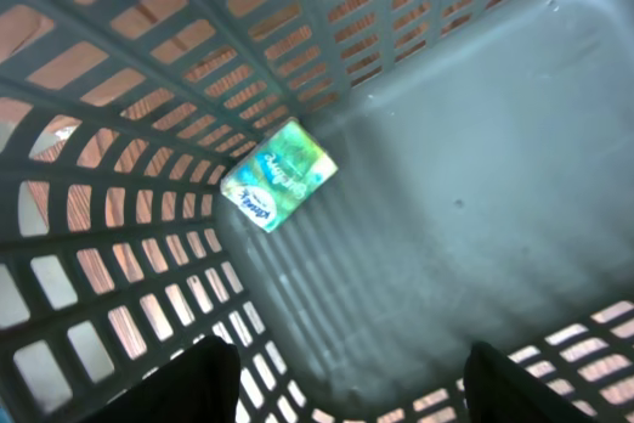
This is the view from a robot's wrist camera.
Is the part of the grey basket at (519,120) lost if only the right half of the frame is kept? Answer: no
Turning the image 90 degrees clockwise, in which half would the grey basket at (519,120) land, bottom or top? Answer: bottom
